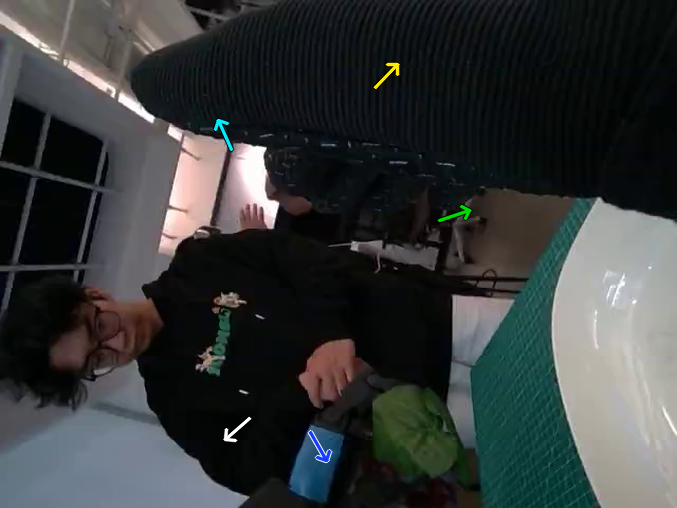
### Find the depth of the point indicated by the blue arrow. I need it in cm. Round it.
32 centimetres, roughly.

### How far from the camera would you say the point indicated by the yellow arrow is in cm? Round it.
Depth: 8 centimetres.

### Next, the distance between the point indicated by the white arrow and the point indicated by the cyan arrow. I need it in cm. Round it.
Roughly 71 centimetres.

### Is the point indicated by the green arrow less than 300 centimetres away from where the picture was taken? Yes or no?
Yes.

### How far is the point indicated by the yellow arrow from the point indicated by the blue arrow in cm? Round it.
About 31 centimetres, straight-line.

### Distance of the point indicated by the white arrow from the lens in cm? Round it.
Its depth is about 70 centimetres.

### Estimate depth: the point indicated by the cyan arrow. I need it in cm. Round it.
About 10 centimetres.

